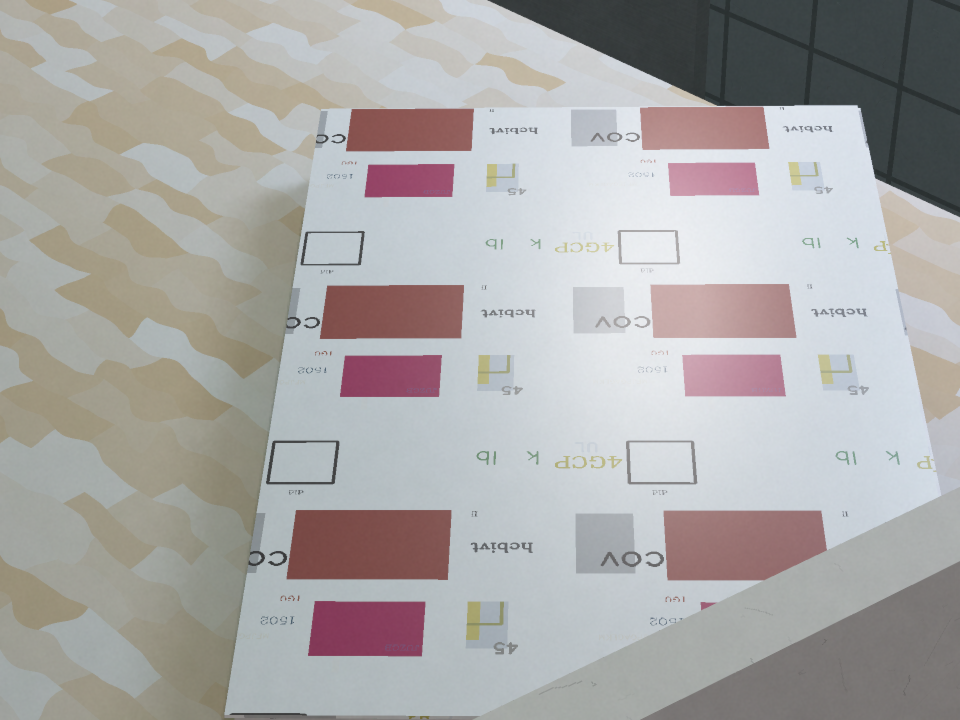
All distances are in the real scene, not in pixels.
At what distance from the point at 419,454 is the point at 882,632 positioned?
0.611 feet

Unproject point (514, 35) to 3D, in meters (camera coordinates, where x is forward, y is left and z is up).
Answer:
(0.673, -0.011, 0.107)

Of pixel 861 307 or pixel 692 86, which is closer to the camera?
pixel 861 307

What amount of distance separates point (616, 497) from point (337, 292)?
105mm

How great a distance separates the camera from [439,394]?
50.3 centimetres

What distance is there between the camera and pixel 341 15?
0.686 m

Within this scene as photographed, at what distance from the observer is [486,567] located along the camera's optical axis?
457 millimetres

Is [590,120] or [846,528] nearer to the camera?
[846,528]

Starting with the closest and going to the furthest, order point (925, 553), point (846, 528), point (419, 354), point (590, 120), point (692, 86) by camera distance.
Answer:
point (925, 553)
point (846, 528)
point (419, 354)
point (590, 120)
point (692, 86)

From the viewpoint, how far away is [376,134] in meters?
0.592

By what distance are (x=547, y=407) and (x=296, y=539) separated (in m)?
0.073

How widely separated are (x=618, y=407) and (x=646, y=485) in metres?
0.028

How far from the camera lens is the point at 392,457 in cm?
48.6

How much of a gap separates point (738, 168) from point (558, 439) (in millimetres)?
124

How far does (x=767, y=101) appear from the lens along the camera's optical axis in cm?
108.4

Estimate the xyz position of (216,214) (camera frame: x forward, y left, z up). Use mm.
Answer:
(600, 77, 43)

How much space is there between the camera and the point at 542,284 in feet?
1.758

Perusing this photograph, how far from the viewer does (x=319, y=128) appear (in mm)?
595

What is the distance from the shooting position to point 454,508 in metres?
0.472

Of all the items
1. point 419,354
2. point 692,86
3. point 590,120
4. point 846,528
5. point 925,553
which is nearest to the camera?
point 925,553

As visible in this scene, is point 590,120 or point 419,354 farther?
point 590,120

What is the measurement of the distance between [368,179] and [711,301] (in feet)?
0.354

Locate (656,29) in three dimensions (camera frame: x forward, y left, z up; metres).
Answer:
(1.825, -0.157, 0.294)
